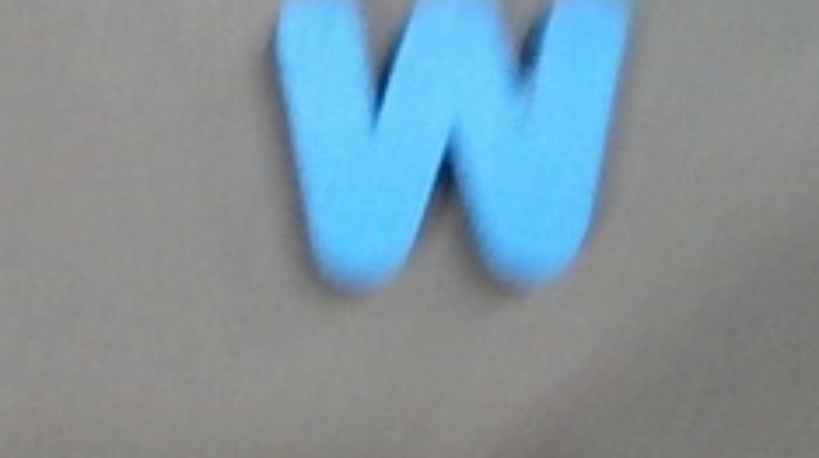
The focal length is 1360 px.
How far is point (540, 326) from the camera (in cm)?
16.4
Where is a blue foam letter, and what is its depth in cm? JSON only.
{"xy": [519, 138], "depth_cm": 15.2}
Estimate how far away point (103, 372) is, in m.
0.164
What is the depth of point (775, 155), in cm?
16.1
